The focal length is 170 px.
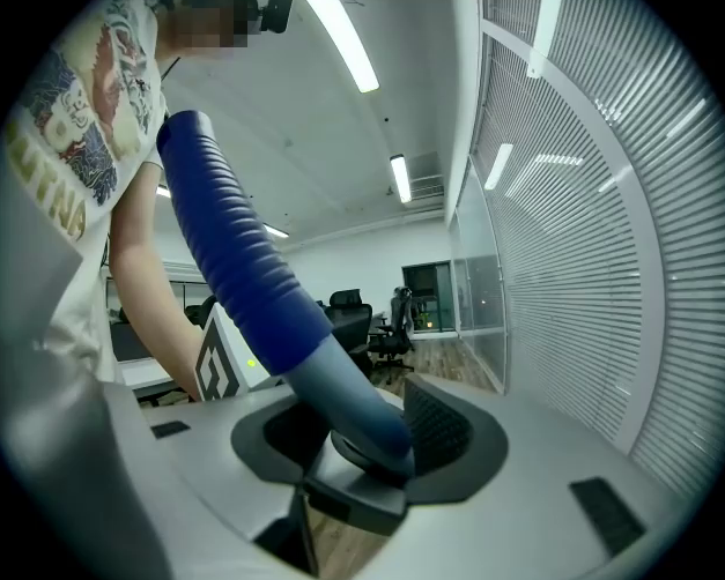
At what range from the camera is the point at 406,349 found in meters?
2.18

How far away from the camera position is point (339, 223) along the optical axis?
4.55 m

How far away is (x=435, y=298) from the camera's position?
13.579 ft

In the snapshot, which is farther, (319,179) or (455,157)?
(319,179)

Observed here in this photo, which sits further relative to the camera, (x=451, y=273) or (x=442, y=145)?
(x=451, y=273)

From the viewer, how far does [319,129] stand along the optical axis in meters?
2.08

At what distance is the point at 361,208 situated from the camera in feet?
14.30

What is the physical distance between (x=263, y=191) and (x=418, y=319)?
4.65 metres

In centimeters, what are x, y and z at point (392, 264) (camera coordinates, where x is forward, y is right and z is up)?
(423.7, 74.1, 64.4)

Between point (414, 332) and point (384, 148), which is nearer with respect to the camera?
point (384, 148)

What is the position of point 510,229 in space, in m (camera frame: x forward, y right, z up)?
(1.015, 1.089, 0.451)

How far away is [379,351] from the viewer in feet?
7.18

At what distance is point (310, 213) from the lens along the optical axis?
426.4 cm

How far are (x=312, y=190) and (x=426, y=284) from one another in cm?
346.3

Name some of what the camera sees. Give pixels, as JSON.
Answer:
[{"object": "pole", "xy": [339, 392]}, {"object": "ribbed grip", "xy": [236, 261]}]

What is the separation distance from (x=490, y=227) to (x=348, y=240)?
3644 mm

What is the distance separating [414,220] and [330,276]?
261.0 centimetres

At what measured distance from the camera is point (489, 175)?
3.670 feet
